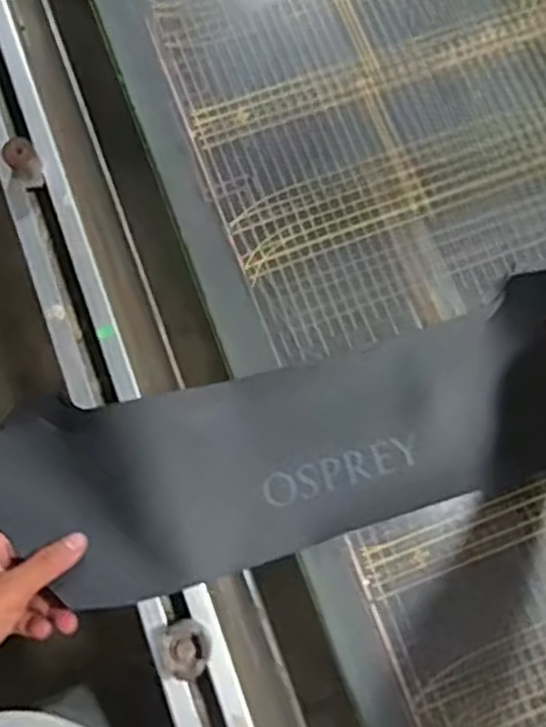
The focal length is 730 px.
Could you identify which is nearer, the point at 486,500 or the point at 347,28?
the point at 486,500

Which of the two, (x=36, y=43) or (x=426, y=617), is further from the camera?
(x=36, y=43)

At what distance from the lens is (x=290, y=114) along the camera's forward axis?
0.646 m

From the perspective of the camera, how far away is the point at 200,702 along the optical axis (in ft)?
1.759

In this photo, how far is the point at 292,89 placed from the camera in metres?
0.650

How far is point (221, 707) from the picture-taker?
21.06 inches

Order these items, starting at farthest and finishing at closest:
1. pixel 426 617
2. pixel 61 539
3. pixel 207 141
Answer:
pixel 207 141, pixel 426 617, pixel 61 539

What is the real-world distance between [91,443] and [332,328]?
213 mm

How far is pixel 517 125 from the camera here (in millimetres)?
647

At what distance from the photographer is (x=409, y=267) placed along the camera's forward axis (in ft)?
2.033

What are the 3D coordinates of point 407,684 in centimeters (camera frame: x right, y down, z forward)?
(10.0, 23.9, 56.6)

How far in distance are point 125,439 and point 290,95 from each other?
33.7cm

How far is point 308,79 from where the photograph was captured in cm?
65.3

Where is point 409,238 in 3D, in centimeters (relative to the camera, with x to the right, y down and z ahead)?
(11.8, -10.8, 62.4)

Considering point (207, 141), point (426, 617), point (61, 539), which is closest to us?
point (61, 539)

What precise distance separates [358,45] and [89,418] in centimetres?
41.3

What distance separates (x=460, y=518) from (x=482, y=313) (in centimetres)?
16.5

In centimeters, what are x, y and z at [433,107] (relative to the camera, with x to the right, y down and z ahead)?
(14.5, -23.2, 65.1)

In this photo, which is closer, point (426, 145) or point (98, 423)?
point (98, 423)

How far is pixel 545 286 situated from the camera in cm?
57.9

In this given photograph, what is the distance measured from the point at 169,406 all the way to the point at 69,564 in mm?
133

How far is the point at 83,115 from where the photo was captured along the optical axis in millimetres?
657

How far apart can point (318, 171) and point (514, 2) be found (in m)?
0.253
